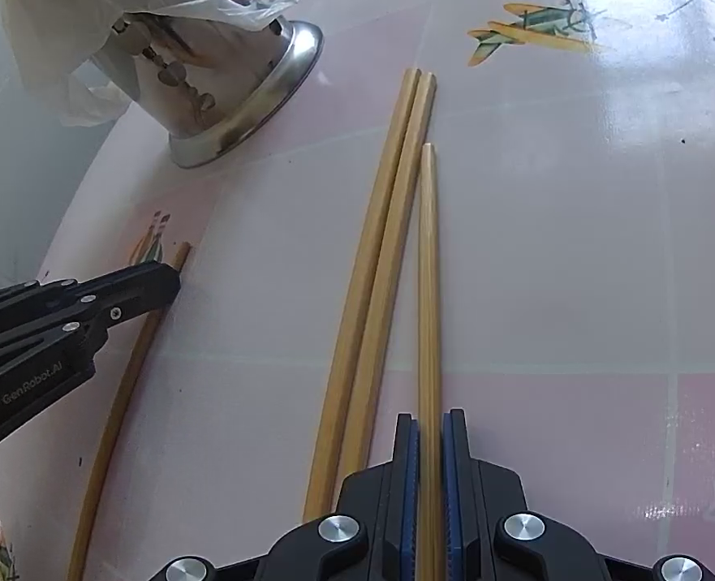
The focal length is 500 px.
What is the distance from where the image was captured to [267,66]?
251mm

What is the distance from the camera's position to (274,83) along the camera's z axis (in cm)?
25.4

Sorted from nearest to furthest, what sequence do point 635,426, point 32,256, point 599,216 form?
1. point 635,426
2. point 599,216
3. point 32,256

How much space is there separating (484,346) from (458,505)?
5.6 cm

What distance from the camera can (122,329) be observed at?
243 millimetres

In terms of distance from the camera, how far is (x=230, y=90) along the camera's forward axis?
24.7 cm

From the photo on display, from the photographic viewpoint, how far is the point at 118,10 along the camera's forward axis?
177mm

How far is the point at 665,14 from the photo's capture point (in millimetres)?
150

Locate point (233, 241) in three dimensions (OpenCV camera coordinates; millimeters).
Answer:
(-56, -22, 219)

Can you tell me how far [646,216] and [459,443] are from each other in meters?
0.082

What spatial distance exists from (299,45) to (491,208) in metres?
0.177

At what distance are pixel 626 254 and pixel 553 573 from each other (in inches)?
3.55

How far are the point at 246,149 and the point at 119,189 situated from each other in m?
0.144

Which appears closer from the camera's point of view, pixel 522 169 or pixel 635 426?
pixel 635 426

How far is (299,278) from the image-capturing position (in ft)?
0.602

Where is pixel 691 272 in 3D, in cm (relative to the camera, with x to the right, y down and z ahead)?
(8.5, -0.6, 10.8)

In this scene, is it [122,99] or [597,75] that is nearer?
[597,75]

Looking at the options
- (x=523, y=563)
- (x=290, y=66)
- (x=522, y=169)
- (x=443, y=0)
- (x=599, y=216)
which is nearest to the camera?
(x=523, y=563)

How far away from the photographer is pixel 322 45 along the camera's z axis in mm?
269

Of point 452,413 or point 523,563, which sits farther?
point 452,413

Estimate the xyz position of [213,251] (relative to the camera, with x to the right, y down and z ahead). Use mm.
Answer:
(-67, -18, 224)

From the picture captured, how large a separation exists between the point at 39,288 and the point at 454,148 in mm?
192

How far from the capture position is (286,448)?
0.501 ft
